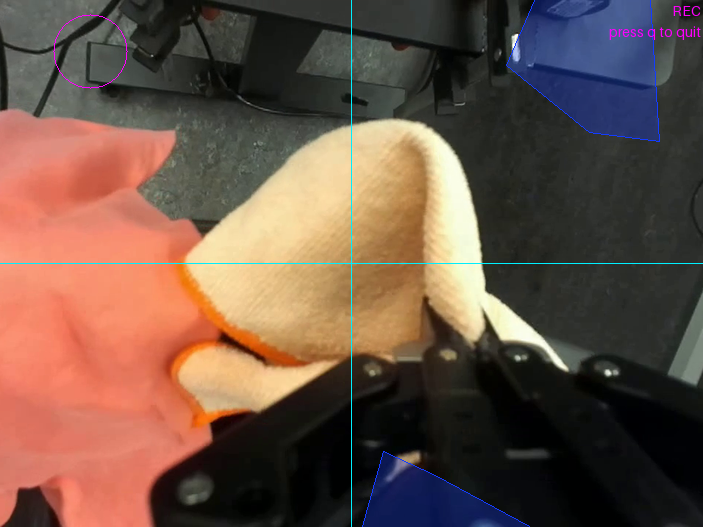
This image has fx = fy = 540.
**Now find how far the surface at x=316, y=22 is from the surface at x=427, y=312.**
About 12 inches

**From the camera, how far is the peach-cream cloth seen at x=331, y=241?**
About 6 inches

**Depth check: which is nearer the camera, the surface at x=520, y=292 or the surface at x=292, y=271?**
The surface at x=292, y=271

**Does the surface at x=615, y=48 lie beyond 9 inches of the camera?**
Yes

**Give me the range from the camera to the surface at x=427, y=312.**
About 6 inches

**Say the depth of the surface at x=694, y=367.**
About 51 inches

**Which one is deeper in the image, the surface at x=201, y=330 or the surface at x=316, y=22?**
The surface at x=316, y=22

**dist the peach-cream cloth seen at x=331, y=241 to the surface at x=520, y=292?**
About 48 inches

